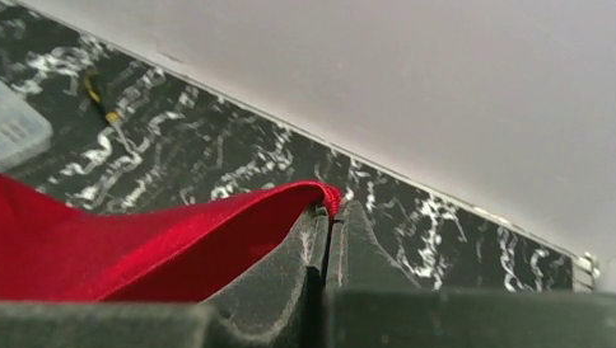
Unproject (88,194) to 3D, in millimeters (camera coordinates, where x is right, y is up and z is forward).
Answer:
(-267, -25, 705)

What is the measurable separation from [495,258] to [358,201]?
0.746ft

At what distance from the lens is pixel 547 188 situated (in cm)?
82.4

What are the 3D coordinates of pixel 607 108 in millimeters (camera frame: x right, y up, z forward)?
(404, 88, 703)

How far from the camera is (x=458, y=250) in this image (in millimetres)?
809

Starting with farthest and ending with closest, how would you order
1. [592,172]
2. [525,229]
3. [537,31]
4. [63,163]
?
[525,229] > [592,172] > [63,163] > [537,31]

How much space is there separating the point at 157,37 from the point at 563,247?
731mm

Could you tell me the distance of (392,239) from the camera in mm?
790

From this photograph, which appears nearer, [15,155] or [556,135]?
[15,155]

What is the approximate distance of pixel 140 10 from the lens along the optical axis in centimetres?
85.2

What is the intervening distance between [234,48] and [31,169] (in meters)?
0.322

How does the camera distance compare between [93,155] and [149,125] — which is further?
[149,125]

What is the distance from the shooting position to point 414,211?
0.835 m

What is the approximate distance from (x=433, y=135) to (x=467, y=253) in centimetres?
18.5

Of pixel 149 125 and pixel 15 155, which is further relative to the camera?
pixel 149 125

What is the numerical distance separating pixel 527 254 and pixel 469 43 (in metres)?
0.352

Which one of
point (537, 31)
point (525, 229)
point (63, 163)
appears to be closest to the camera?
point (537, 31)

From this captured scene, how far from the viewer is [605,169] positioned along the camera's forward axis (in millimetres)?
769

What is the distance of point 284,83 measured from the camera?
853 mm

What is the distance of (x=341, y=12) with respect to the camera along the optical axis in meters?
0.744

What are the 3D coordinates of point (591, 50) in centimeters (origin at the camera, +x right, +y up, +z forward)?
(35.9, 15.7, 66.0)

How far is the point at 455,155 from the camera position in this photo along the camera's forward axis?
83.8 cm

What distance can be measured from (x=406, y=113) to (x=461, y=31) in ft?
0.524
